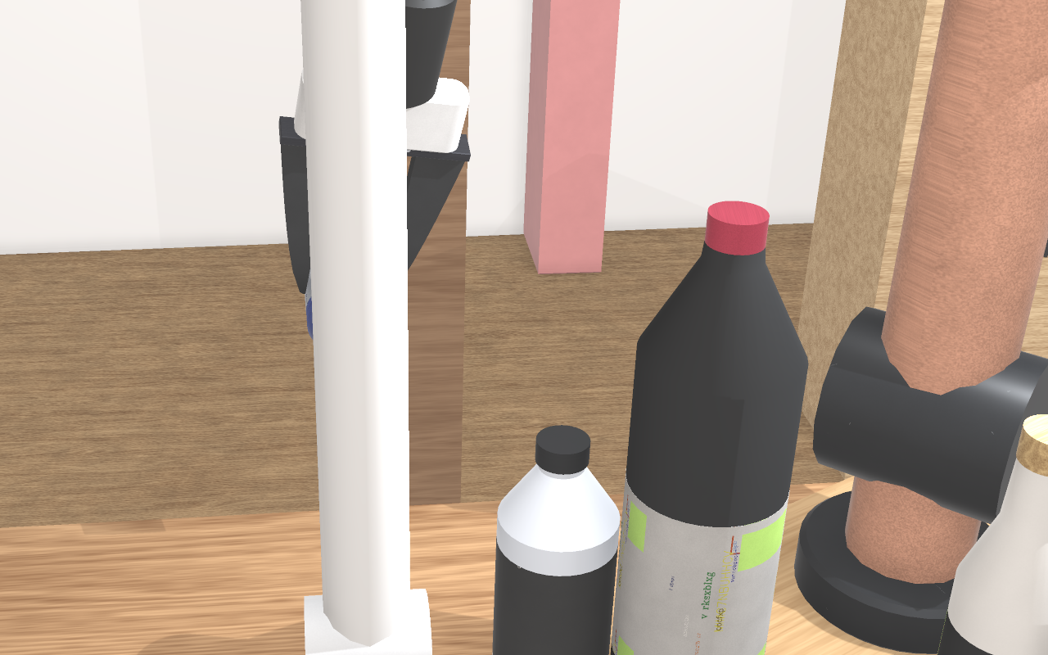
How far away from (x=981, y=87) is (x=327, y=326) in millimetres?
387

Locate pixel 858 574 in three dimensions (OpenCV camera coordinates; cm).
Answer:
(21.1, 15.6, 88.5)

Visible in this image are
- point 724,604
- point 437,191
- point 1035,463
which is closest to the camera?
point 1035,463

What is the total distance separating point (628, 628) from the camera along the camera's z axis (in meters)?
0.778

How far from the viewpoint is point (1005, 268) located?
0.782m

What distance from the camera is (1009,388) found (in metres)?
0.807

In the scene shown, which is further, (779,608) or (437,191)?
(779,608)

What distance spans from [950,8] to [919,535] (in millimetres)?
319

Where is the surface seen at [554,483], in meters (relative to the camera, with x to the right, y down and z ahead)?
(0.017, 0.085, 0.767)

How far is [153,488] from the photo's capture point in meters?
2.538

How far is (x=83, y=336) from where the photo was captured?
302.7 cm

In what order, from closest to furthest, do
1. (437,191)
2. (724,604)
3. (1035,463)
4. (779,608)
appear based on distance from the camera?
(1035,463) → (724,604) → (437,191) → (779,608)

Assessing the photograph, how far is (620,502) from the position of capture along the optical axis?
1007 mm

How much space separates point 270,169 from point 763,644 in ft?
9.085

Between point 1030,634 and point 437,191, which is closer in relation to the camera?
point 1030,634

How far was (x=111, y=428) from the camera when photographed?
2709mm

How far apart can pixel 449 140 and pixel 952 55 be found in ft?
0.924

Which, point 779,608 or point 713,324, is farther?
point 779,608

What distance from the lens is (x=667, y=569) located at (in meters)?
0.739

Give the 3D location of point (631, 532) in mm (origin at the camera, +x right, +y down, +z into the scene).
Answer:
(58, 110, 753)

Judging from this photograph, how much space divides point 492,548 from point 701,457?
0.943ft

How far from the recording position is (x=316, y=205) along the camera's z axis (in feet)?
1.814

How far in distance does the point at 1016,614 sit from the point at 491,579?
0.354 m
